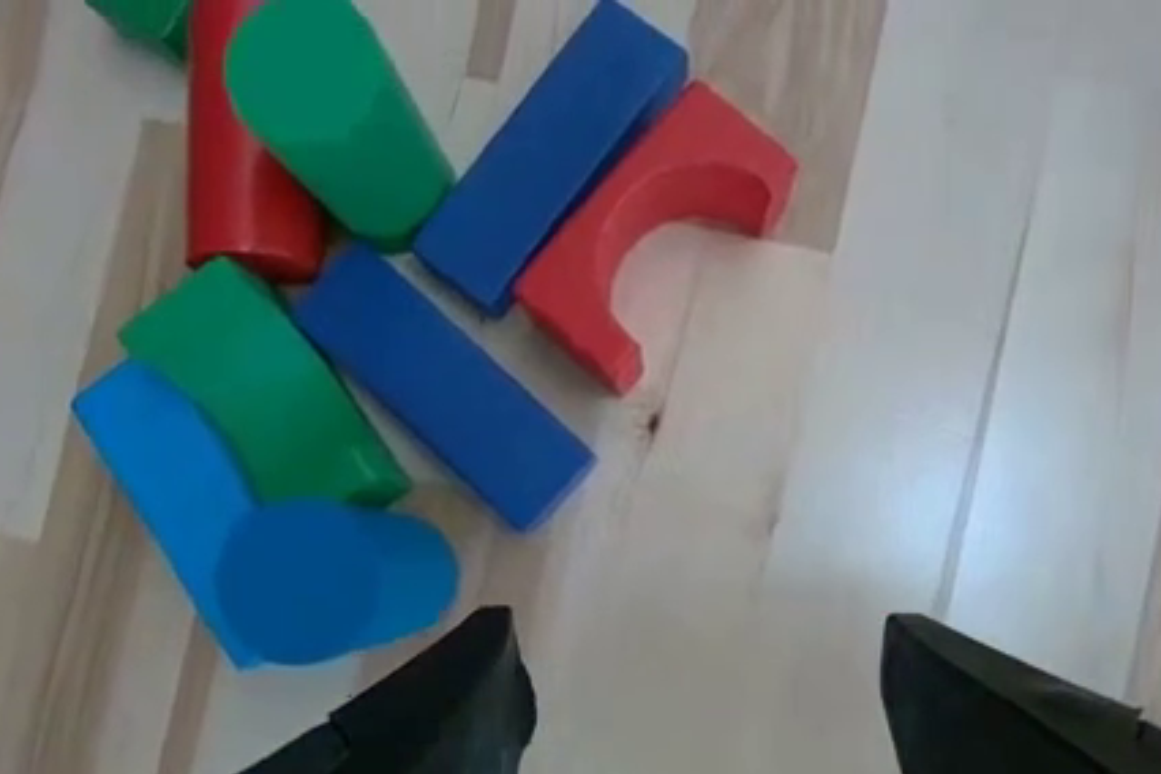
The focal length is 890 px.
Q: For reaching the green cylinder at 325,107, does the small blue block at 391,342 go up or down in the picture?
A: up
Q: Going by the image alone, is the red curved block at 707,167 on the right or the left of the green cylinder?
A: right
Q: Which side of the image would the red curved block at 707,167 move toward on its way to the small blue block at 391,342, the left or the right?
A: left
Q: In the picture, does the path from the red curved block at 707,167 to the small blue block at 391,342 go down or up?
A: down
